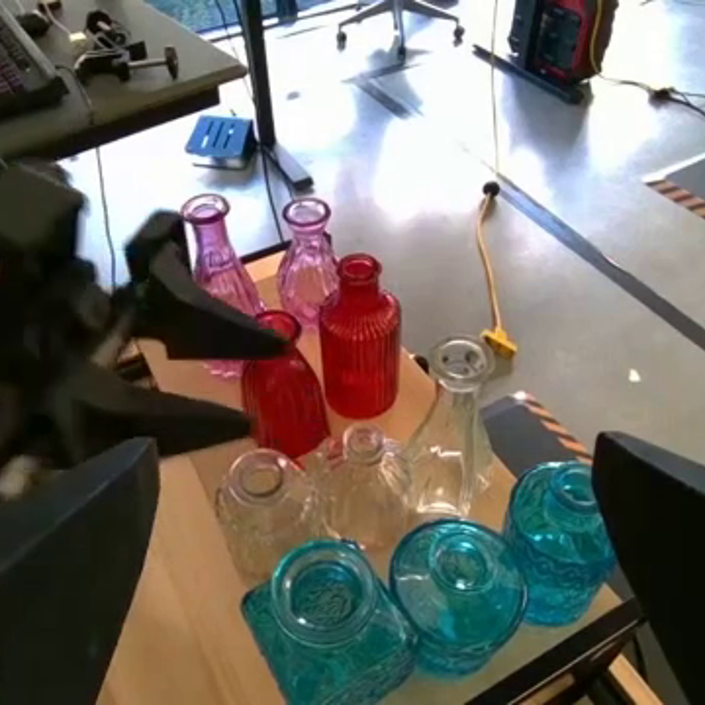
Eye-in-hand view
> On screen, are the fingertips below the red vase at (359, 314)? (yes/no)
yes
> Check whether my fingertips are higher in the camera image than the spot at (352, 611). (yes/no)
yes
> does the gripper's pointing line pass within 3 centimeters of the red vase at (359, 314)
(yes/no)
no
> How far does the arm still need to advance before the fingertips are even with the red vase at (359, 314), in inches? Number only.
12.4
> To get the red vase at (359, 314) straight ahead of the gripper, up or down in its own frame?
down
